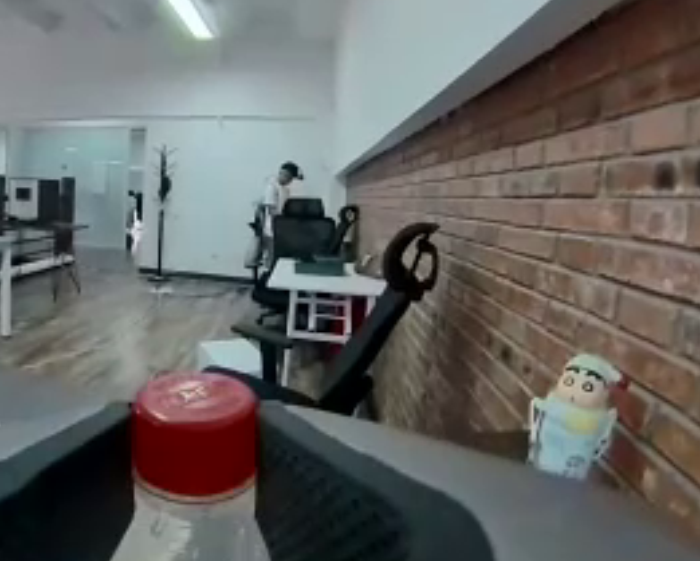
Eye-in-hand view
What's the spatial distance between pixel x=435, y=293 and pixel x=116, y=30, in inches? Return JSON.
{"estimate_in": 211.0}
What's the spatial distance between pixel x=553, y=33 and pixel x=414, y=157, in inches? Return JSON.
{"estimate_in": 47.6}
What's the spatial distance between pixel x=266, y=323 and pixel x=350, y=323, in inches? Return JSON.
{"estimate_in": 69.0}
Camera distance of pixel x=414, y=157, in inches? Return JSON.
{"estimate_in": 70.7}
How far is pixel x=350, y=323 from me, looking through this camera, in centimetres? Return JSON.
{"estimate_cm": 202.0}
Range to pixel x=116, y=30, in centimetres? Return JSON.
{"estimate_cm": 408.9}
